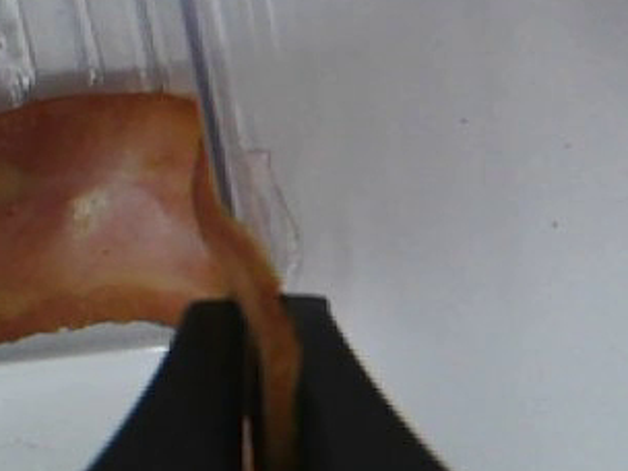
1. How far apart are the spot at (554, 48) and the spot at (38, 116) in real space, point to point? Answer in m. Leave out the unit.
0.083
2. What depth does the camera see the spot at (38, 116) at? Answer in m. Leave out the unit.
0.161
3. Between the spot at (478, 44) and the spot at (244, 335), which is nearer the lens?
spot at (244, 335)
4. Please determine how far apart the spot at (60, 178) and the spot at (244, 335) are. Answer in m. Leave out the unit.
0.069
